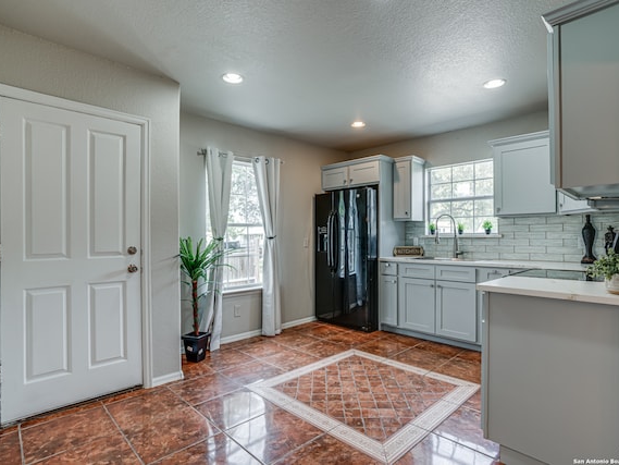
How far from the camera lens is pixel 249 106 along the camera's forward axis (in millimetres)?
3478

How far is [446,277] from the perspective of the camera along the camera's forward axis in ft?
12.2

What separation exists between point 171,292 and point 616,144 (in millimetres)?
2971

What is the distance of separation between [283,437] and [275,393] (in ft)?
1.90

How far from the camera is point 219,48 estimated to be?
7.88 feet

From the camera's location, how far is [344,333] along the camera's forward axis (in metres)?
4.21

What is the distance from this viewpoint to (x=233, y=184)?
410 centimetres

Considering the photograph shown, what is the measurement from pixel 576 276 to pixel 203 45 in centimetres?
342

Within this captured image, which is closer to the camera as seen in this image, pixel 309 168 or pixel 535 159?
pixel 535 159

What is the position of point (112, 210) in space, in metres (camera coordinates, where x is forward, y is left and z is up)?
(2.61, 1.44, 0.16)

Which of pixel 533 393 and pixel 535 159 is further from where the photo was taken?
pixel 535 159

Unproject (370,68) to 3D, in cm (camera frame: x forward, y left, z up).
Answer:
(267, -47, 126)

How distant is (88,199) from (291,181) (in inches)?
99.2

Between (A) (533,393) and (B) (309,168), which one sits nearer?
(A) (533,393)

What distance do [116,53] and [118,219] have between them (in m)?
1.17

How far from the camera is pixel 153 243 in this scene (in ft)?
9.19

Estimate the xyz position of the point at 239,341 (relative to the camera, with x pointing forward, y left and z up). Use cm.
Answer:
(398, 79, -123)

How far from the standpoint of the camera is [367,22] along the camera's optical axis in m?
2.09

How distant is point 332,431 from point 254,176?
297 centimetres

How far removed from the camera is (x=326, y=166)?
4944 mm

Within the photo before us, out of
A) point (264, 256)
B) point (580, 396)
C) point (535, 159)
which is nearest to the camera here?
point (580, 396)

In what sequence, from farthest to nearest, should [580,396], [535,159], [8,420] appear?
[535,159], [8,420], [580,396]

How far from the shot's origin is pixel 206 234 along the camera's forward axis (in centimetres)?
378
